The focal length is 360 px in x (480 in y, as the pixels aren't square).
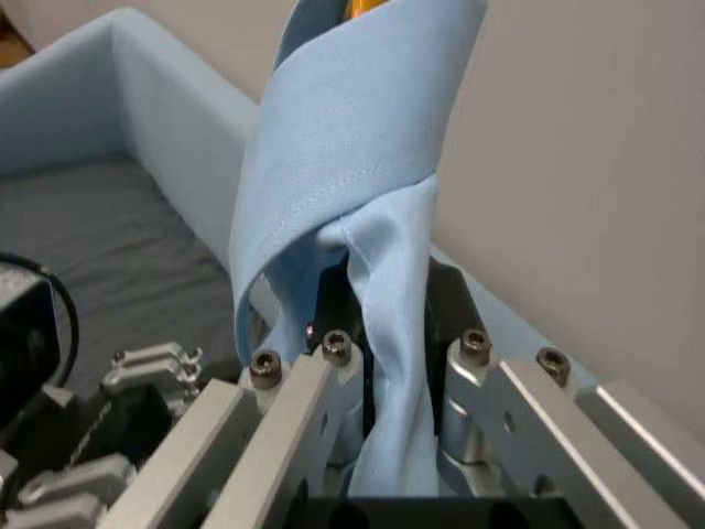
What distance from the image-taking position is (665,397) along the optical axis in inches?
20.80

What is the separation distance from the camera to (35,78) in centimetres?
103.5
